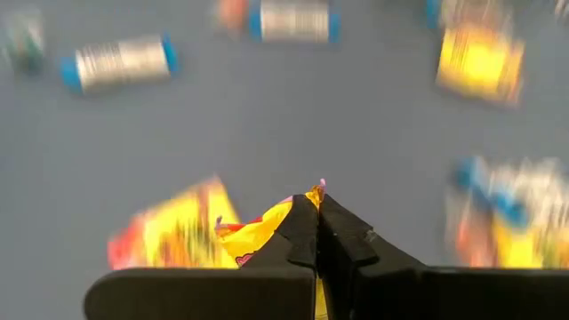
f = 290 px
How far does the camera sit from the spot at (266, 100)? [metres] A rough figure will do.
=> 0.25 metres.
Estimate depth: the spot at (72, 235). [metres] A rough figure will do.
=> 0.18 metres.
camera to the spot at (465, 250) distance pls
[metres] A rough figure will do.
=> 0.19 metres.
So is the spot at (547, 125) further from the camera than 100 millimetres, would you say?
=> Yep.
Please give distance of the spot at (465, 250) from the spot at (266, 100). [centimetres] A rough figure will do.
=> 19 centimetres.
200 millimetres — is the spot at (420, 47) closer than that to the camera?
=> Nope.
